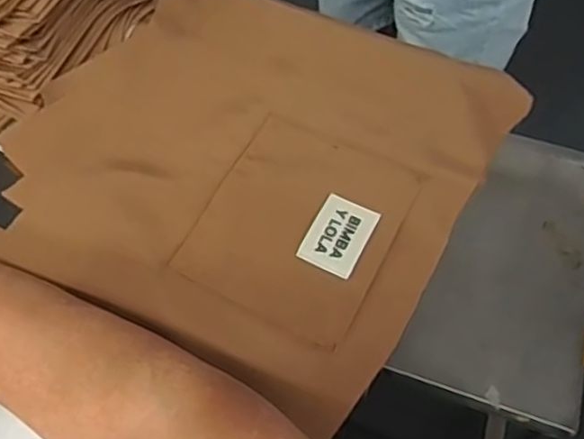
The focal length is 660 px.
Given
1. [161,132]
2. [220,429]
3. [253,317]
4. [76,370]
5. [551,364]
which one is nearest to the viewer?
[220,429]

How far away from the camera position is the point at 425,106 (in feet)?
1.907

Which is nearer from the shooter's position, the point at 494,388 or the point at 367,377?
the point at 367,377

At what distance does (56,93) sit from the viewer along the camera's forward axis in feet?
1.755

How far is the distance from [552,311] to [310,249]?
492 millimetres

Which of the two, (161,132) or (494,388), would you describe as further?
(494,388)

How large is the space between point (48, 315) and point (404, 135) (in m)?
0.320

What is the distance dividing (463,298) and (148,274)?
1.762 feet

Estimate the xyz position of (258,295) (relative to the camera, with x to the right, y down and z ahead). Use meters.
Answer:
(-0.024, 0.053, 0.466)

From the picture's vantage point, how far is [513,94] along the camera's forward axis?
2.046 feet

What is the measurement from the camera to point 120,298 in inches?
18.03

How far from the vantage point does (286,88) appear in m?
0.587

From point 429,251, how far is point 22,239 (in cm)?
30.0

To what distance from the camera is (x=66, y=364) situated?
34.5 cm

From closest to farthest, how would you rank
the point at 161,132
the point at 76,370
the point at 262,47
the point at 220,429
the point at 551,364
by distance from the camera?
the point at 220,429 < the point at 76,370 < the point at 161,132 < the point at 262,47 < the point at 551,364

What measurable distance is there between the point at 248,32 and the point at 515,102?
0.817 feet

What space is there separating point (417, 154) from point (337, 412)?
0.213 m

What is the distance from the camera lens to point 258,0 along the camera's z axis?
2.107 ft

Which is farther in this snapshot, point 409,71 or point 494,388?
point 494,388

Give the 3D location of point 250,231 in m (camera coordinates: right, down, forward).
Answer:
(-0.031, 0.009, 0.492)

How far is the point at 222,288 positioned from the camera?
468mm

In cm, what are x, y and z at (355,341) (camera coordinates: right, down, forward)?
(4.4, 8.4, 46.2)

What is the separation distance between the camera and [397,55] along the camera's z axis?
0.624 m
